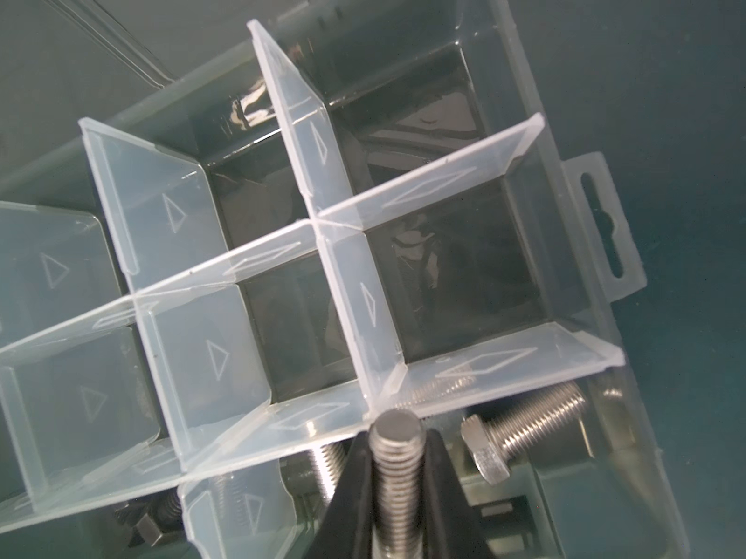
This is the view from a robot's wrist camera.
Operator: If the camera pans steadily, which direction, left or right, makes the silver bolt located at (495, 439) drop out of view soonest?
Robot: Left
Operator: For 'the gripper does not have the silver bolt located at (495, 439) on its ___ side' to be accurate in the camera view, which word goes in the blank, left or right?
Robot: Left
